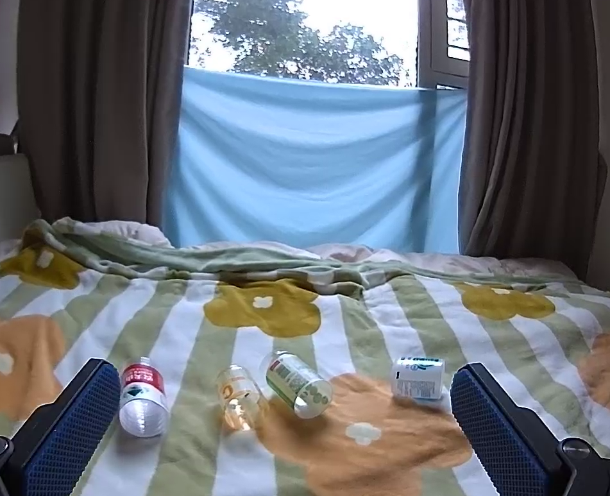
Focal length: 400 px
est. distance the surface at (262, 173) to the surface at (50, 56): 86.4 centimetres
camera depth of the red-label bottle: 43.4 centimetres
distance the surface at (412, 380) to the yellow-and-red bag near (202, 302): not in this picture
